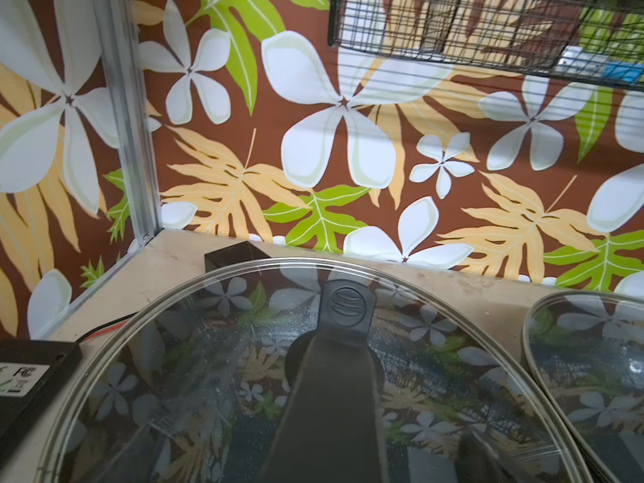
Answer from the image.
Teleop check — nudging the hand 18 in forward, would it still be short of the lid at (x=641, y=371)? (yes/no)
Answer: no
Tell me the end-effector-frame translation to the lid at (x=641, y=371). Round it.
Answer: The fingertips will meet the lid at (x=641, y=371) after a gripper-frame move of 14 in to the right, 6 in down and 7 in forward.
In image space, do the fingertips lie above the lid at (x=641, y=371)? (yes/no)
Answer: No.
